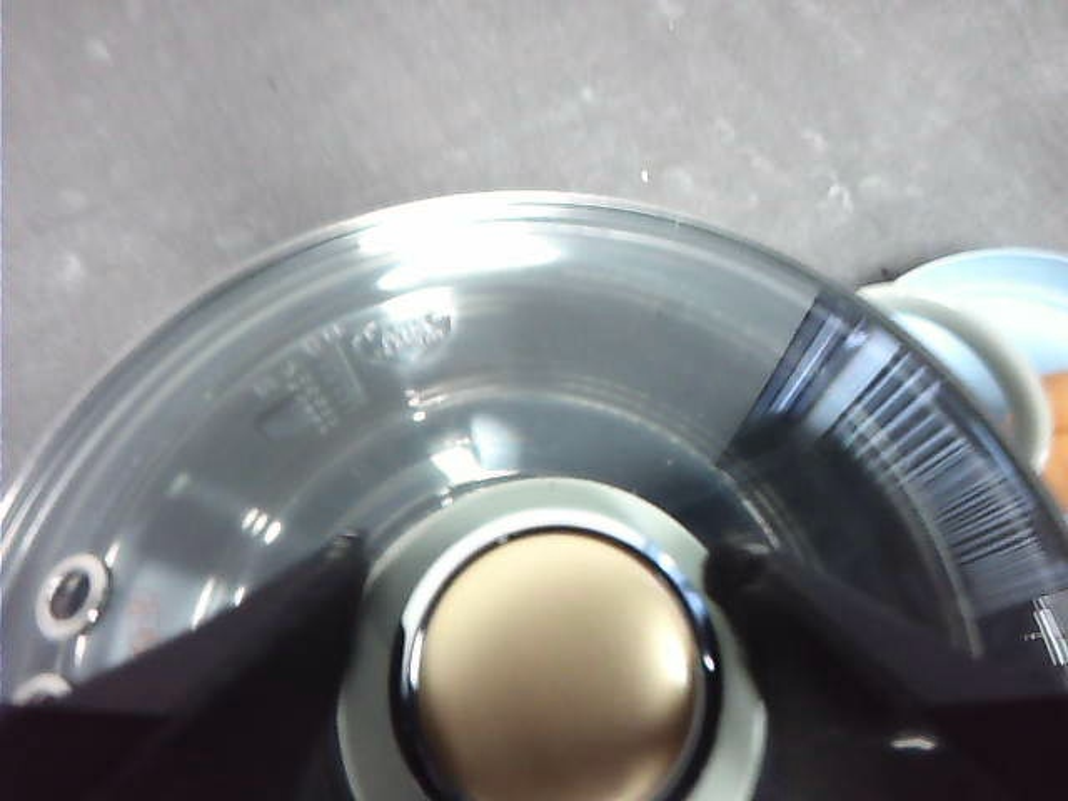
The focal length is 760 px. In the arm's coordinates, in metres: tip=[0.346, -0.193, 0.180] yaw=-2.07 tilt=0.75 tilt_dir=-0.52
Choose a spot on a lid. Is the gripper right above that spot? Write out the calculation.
Lid: pixel (503, 384)
Spot straight below the gripper: (546, 554)
Offset right in the image ≈ -0.011 m
Offset up in the image ≈ 0.067 m
Image right, in the arm's axes = (cos(yaw), sin(yaw)) = (cos(-2.07), sin(-2.07)) = (-0.479, -0.878)
Image up, in the arm's axes = (-sin(yaw), cos(yaw)) = (0.878, -0.479)
Move = offset right × image right + offset up × image up = -0.011 × (-0.479, -0.878) + 0.067 × (0.878, -0.479) = (0.064, -0.022) m
Target = tip + move = (0.346, -0.193) + (0.064, -0.022) = (0.410, -0.215) m
Distance to move = √(0.064² + (-0.022)²) = 0.068 m
Lined up (within 0.02 m)? 0.068 ≥ 0.02, so no
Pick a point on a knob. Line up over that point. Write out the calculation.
Knob: pixel (554, 670)
Spot straight below the gripper: (546, 554)
Offset right in the image ≈ 0.000 m
Offset up in the image ≈ -0.019 m
Image right, in the arm's axes = (cos(yaw), sin(yaw)) = (cos(-2.07), sin(-2.07)) = (-0.479, -0.878)
Image up, in the arm's axes = (-sin(yaw), cos(yaw)) = (0.878, -0.479)
Move = offset right × image right + offset up × image up = 0.000 × (-0.479, -0.878) + (-0.019) × (0.878, -0.479) = (-0.017, 0.009) m
Target = tip + move = (0.346, -0.193) + (-0.017, 0.009) = (0.329, -0.184) m
Distance to move = √((-0.017)² + 0.009²) = 0.019 m
Lined up to begin with (within 0.02 m)? 0.019 < 0.02, so yes
